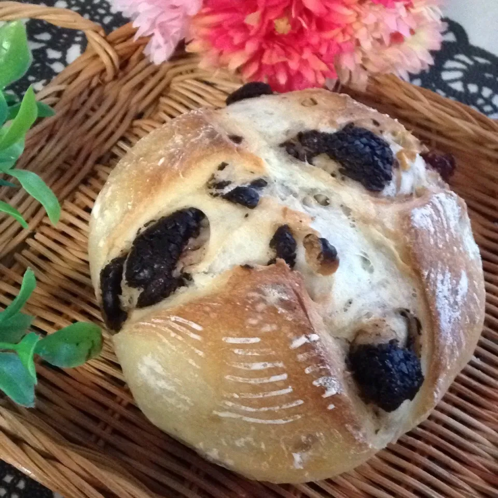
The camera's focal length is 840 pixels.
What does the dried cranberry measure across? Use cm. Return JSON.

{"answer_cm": 0.7}

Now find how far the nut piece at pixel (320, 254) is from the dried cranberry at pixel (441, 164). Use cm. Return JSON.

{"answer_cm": 8.4}

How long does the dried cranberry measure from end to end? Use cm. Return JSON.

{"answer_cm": 1.3}

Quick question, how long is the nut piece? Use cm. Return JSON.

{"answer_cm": 1.4}

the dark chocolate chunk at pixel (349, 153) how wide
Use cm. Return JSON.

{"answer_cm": 1.7}

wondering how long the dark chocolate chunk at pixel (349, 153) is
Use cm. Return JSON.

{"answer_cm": 3.6}

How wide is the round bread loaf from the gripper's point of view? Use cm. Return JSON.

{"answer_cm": 12.0}

